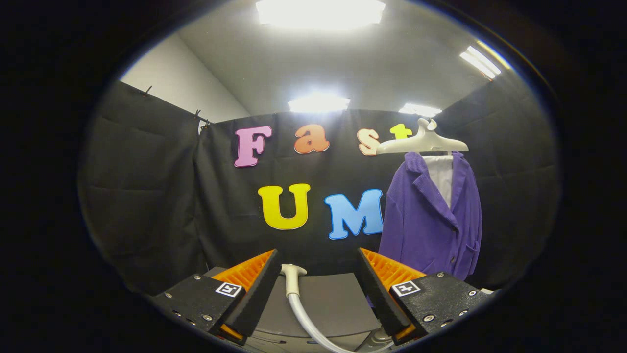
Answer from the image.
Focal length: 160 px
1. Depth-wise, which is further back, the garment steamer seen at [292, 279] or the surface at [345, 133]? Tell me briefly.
The surface at [345, 133], by depth.
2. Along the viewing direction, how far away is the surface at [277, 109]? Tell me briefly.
Somewhere near 276.3 cm.
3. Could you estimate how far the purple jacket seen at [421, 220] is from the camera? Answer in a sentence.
The camera is 36.2 cm from the purple jacket seen at [421, 220].
